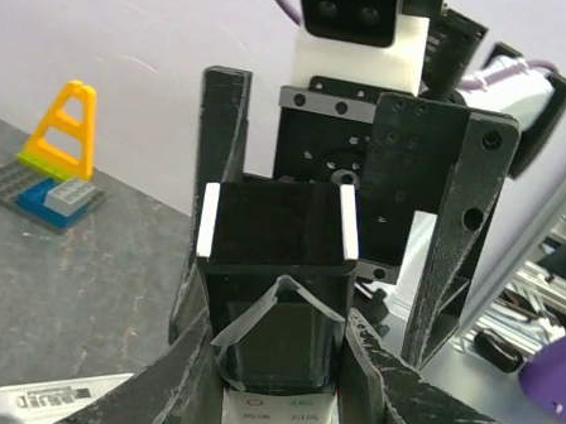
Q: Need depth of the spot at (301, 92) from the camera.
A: 25.5 centimeters
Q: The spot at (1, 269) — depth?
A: 57.8 centimeters
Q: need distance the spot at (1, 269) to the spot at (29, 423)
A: 21.8 centimeters
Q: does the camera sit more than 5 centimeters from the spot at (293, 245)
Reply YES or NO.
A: YES
